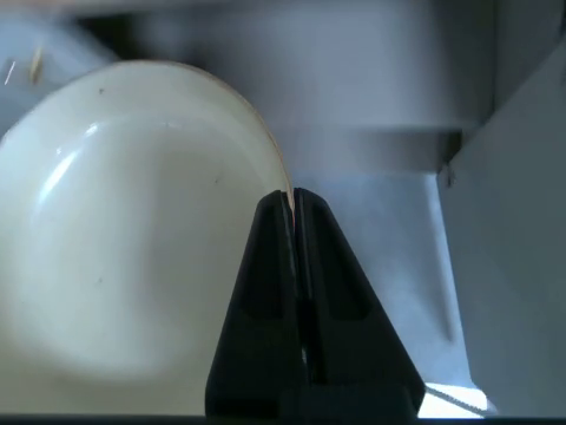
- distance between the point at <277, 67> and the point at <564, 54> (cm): 37.3
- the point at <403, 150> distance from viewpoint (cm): 83.1
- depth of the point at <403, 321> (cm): 87.5
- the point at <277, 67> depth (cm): 58.5
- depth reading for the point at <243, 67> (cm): 59.3
